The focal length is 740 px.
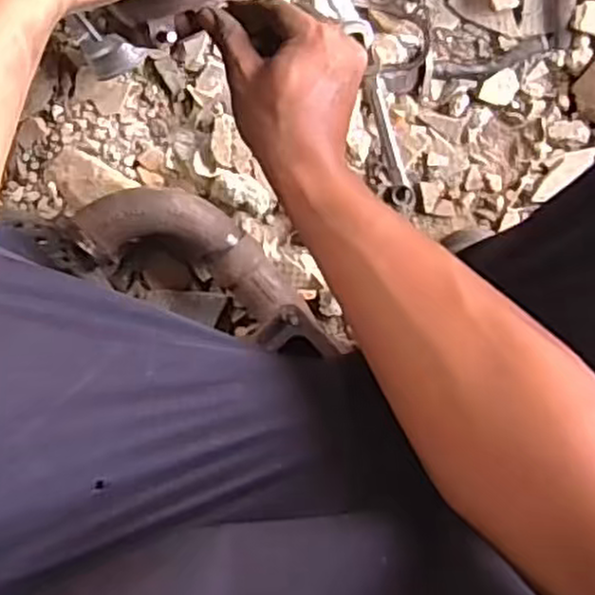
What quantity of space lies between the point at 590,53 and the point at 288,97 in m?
0.39

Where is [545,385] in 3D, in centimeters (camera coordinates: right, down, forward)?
(10.9, 3.5, 34.9)

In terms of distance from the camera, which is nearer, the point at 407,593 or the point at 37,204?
the point at 407,593

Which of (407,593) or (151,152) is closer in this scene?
(407,593)

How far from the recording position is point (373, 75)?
66.4 cm

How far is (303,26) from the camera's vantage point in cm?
43.8

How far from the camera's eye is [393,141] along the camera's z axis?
678 mm

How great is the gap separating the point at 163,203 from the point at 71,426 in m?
0.30

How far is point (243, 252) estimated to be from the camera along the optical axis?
0.65 m

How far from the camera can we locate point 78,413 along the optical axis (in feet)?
1.18

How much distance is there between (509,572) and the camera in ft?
1.06

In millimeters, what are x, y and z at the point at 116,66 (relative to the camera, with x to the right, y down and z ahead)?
(-157, -200, 610)

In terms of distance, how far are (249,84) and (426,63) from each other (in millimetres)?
284

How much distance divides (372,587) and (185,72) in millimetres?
465

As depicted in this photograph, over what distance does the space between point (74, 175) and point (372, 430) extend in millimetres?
392

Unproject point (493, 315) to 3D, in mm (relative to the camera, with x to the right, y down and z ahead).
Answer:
(95, 5, 375)

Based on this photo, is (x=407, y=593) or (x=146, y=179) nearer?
(x=407, y=593)

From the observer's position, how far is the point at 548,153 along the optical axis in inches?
27.58

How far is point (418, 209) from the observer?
71.1 centimetres

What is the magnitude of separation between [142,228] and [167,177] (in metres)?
0.08

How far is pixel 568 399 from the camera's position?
34.6cm
